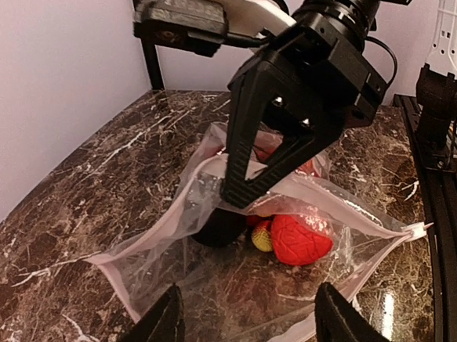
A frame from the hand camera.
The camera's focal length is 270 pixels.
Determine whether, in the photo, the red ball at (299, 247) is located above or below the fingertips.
Above
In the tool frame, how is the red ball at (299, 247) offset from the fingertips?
Right: 5.2 cm; down: 10.3 cm; forward: 13.6 cm
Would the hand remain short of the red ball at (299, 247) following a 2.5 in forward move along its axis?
Yes
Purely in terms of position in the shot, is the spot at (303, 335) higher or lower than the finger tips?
Lower
